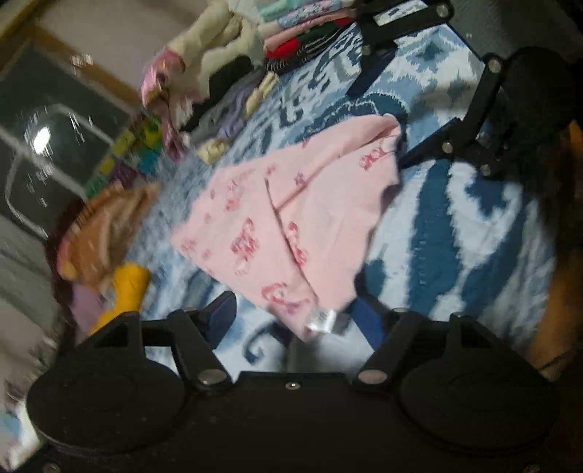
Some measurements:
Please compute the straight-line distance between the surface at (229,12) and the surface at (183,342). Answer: About 47.5in, straight-line.
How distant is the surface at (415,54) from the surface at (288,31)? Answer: Around 14.1in.
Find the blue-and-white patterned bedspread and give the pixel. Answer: (473,233)
